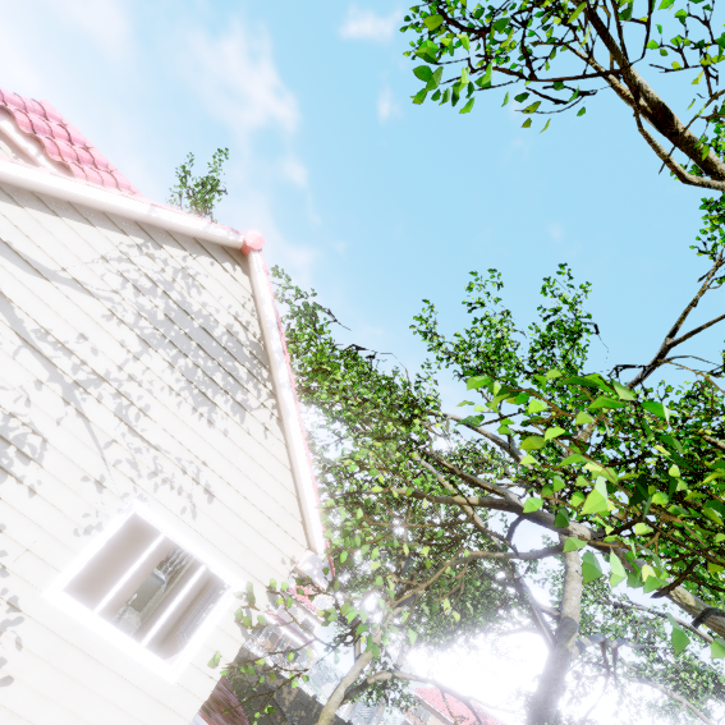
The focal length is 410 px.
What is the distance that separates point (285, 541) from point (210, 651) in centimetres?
168

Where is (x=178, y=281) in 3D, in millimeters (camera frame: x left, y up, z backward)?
(2866, 1238, -6294)

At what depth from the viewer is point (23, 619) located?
179 inches

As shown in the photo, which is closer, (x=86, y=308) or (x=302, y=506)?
(x=86, y=308)

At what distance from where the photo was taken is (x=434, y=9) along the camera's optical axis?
25.5 ft

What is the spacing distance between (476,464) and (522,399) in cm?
1855

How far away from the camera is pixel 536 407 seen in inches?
99.9

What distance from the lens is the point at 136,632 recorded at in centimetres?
819

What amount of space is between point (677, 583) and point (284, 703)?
1152 inches

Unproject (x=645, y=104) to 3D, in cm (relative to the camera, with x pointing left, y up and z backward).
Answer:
(-427, 390, -645)

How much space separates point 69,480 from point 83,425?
2.31ft

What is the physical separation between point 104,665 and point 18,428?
10.1 ft

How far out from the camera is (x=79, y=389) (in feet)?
17.5

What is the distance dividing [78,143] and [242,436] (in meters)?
5.98

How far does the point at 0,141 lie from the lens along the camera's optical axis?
233 inches

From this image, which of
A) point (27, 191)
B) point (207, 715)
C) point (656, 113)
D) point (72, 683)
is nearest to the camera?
point (72, 683)

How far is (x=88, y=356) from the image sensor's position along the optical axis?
5.47 metres

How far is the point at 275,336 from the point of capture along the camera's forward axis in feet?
21.7

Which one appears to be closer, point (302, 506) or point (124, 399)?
point (124, 399)

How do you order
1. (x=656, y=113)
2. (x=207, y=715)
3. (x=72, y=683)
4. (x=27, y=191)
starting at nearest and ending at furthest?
(x=72, y=683)
(x=27, y=191)
(x=656, y=113)
(x=207, y=715)

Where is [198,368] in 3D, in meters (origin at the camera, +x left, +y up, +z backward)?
(2.51, -0.11, -6.17)

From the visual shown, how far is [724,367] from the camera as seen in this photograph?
45.2 feet

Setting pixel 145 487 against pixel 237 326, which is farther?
pixel 237 326
